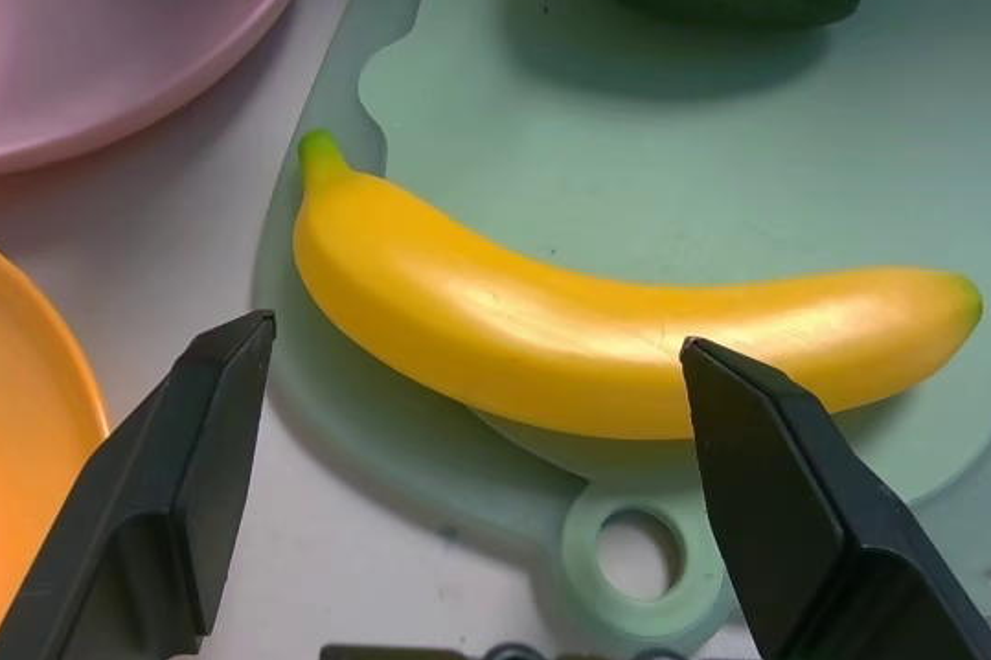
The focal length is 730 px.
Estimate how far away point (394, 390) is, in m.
0.176
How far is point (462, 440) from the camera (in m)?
0.170
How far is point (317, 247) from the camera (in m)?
0.159
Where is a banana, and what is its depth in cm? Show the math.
Location: (603, 326)
Endpoints: (294, 249), (911, 387)
Size in pixels = sqrt((911 - 294)^2 + (387 - 249)^2) = 632 px
Actual size ≈ 13.4 cm
Distance = focal length * actual size / size in pixels = 730 * 13.4 / 632 = 15.5 cm
